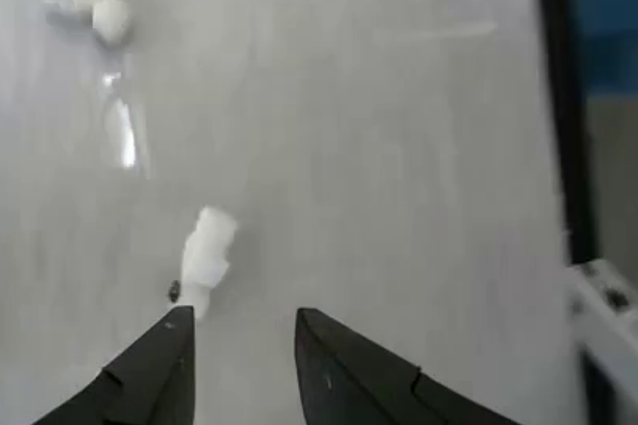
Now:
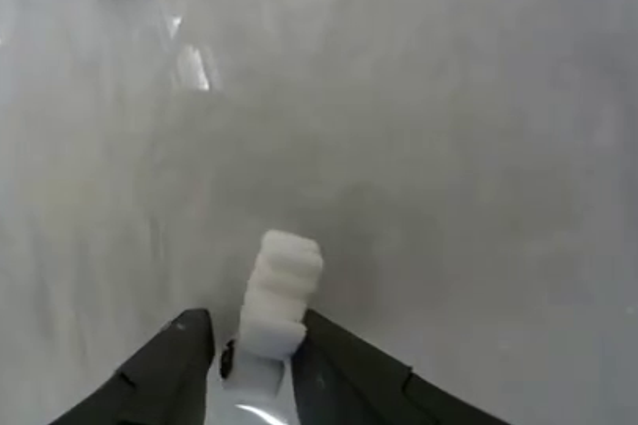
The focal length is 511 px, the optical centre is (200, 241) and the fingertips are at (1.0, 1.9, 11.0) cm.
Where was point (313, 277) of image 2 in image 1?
[231, 235]
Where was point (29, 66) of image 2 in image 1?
[45, 97]
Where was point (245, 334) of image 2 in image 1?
[187, 271]
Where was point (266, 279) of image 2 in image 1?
[202, 234]
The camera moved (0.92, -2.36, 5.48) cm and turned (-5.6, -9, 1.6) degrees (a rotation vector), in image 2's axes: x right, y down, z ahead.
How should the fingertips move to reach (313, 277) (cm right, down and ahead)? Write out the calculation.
Match in image 1: (231, 235)
Lens distortion: small
Corrected for the turn = (231, 235) rotated by (5.6, 9, -1.6) degrees = (313, 182)
Parallax in y = 182 − 277 = -95 px
Pixels from centre = 182 − 241 = -59 px
Depth = (focal length × move down − pixels from centre × move ahead) / parallax = (511 × (-2.36) − (-59) × 5.48) / (-95) = (-1205.96 − (-323.32)) / (-95) = -882.64 / (-95) = 9.3 cm
Right of the camera = (x − centre x) × depth / focal length = (313 − 200) × 9.3 / 511 = 2.1 cm
Down from the camera = (y − centre y) × depth / focal length = (277 − 241) × 9.3 / 511 = 0.7 cm
Offset = (right, down, depth) − fingertips = (2.1, 0.7, 9.3) − (1.0, 1.9, 11.0) = (1.1, -1.2, -1.7) cm
Is that point where the fingertips would close? maybe
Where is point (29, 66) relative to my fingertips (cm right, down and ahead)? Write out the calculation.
Match in image 1: (45, 97)
Lens distortion: small
Corrected for the turn = (45, 97) rotated by (5.6, 9, -1.6) degrees = (121, 51)
Parallax in x = 121 − 29 = 92 px
Pixels from centre = 121 − 200 = -79 px
Depth = (focal length × move right − pixels from centre × move ahead) / parallax = (511 × 0.92 − (-79) × 5.48) / 92 = (470.12 − (-432.92)) / 92 = 903.04 / 92 = 9.8 cm
Right of the camera = (x − centre x) × depth / focal length = (29 − 200) × 9.8 / 511 = -3.3 cm
Down from the camera = (y − centre y) × depth / focal length = (66 − 241) × 9.8 / 511 = -3.4 cm
Offset = (right, down, depth) − fingertips = (-3.3, -3.4, 9.8) − (1.0, 1.9, 11.0) = (-4.3, -5.3, -1.2) cm
Is that point where the fingertips would close? no
